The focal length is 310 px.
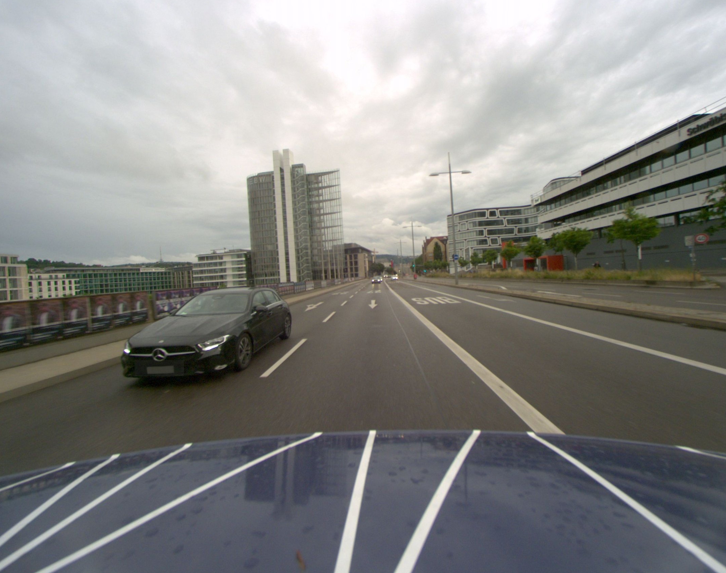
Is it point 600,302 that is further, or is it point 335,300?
point 335,300

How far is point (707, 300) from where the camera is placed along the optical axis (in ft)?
39.0

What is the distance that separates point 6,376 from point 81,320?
5.57ft

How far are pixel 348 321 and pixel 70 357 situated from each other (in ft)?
24.2

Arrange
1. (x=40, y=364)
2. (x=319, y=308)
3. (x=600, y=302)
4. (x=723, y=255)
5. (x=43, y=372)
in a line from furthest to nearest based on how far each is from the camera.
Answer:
(x=723, y=255)
(x=319, y=308)
(x=600, y=302)
(x=40, y=364)
(x=43, y=372)

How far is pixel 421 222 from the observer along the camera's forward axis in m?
70.2

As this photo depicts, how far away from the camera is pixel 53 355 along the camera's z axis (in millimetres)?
6679

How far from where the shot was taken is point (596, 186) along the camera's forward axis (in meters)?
57.5

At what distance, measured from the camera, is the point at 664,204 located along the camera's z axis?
132ft

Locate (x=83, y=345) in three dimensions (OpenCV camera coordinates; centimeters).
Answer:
(-639, 133, 733)

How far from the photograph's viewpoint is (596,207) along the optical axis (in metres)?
58.4

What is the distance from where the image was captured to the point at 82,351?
7.28 m

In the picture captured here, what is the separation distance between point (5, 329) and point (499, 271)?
5339 centimetres

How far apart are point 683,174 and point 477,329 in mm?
49108

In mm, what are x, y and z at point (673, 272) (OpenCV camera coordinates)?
(22251, -1019, 21205)

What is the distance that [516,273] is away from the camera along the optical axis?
144 feet

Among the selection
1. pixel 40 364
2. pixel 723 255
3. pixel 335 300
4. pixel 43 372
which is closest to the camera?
pixel 43 372

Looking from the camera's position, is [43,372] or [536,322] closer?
[43,372]

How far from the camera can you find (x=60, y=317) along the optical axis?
6.80m

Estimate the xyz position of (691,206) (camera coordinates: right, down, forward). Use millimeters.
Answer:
(42168, -10230, 37648)

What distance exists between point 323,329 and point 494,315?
5676mm

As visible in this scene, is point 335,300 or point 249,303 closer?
point 249,303

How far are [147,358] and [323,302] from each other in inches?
615
